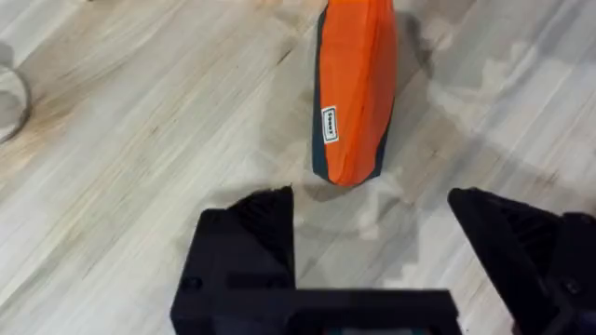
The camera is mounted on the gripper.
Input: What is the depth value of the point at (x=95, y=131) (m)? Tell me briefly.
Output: It's 0.388 m away.
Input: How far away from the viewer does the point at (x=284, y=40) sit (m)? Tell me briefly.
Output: Its depth is about 0.412 m.
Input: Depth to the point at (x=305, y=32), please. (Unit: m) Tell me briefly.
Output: The point at (x=305, y=32) sits about 0.415 m away.
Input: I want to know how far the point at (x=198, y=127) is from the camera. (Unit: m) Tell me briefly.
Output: The camera is 0.393 m from the point at (x=198, y=127).
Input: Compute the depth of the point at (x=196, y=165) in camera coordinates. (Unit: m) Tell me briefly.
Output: About 0.387 m from the camera.
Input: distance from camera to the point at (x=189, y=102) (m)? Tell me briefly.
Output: Close to 0.397 m.
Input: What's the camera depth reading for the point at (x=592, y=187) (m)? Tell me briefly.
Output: Roughly 0.400 m from the viewpoint.
